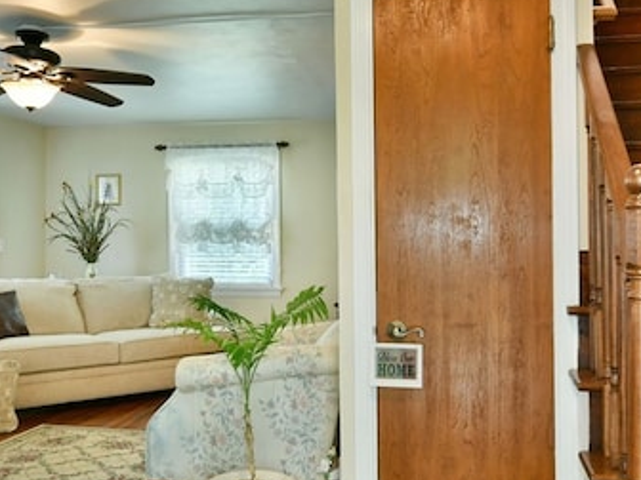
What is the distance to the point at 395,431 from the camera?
2455mm

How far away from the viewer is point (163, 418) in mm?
2860

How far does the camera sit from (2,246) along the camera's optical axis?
646 cm

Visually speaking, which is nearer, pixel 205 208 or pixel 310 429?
pixel 310 429

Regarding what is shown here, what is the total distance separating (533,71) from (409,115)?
0.44 meters

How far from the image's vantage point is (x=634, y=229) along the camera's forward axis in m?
1.55

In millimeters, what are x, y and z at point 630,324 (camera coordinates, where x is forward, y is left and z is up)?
(1574, -706, -195)

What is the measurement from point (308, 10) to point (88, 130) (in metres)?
4.06

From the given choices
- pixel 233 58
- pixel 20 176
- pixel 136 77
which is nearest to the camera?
pixel 136 77

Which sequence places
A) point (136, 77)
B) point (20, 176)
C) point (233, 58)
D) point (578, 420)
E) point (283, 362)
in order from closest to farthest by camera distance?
point (578, 420), point (283, 362), point (136, 77), point (233, 58), point (20, 176)

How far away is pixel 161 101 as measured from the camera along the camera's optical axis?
19.5 ft

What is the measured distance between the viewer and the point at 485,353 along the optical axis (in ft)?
7.90

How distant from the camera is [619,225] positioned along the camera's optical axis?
1.68 m

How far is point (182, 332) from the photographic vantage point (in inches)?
228

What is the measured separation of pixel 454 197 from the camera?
8.02 feet

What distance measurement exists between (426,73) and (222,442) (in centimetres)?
167

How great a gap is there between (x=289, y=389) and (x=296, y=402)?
62 mm

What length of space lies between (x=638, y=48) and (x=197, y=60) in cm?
273

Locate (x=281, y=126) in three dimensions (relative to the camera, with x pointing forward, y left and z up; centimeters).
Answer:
(679, 39, 111)

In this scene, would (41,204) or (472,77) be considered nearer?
(472,77)

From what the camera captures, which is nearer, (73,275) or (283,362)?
(283,362)

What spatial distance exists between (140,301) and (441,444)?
4261mm

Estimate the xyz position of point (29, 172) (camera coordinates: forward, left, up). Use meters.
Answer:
(6.86, 2.94, 0.68)
